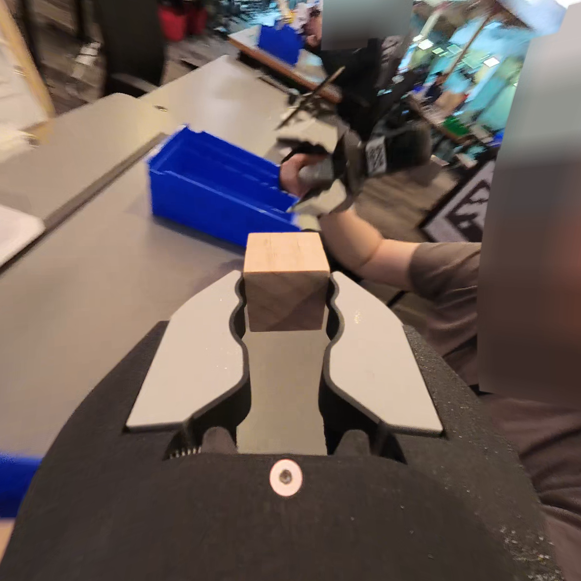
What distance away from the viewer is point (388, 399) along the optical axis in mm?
68

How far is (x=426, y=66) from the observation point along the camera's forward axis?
15.910 feet

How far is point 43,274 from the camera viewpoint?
0.349m

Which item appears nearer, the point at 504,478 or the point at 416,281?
the point at 504,478

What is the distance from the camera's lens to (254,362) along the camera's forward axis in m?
0.399

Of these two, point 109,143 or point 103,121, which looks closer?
point 109,143

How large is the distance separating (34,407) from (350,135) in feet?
1.495

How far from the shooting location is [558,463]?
0.280 m

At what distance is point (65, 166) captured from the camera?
48.3 centimetres

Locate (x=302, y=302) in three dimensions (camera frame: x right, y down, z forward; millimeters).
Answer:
(6, 5, 128)

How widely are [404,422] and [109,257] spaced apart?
46.4 centimetres

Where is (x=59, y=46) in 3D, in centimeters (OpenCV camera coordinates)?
(-194.3, -206.7, 223.1)

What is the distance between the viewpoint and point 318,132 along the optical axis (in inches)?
11.21

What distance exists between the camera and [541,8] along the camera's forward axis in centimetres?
432.6

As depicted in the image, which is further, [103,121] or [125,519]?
[103,121]

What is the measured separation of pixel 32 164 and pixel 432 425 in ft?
2.180

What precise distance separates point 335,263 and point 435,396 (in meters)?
0.575
